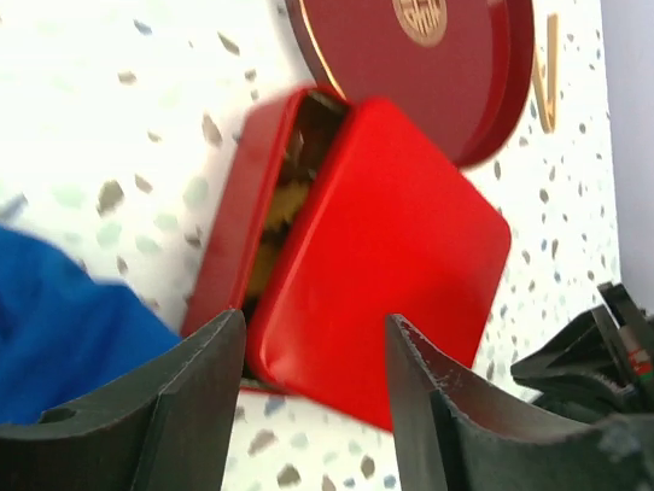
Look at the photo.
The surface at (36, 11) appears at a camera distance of 241 millimetres.
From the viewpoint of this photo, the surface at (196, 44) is 291 millimetres away.
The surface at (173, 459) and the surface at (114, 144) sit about 225 millimetres from each other.
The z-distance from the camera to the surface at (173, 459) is 83 millimetres.
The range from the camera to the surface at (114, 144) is 264 millimetres.
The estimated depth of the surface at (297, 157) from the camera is 270 millimetres.
